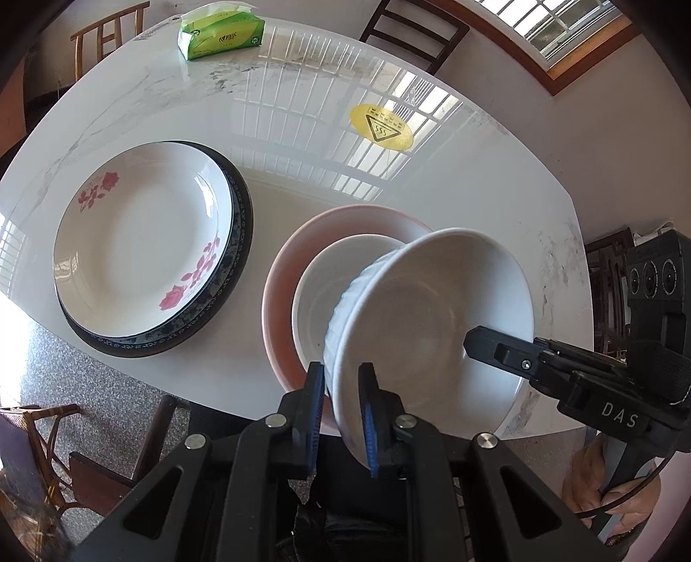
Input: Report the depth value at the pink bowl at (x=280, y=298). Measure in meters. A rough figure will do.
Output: Roughly 0.14 m.
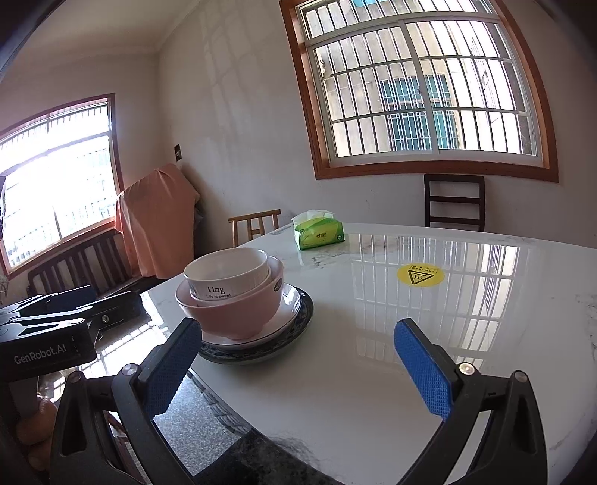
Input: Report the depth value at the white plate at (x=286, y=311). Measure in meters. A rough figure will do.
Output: Roughly 0.32 m.
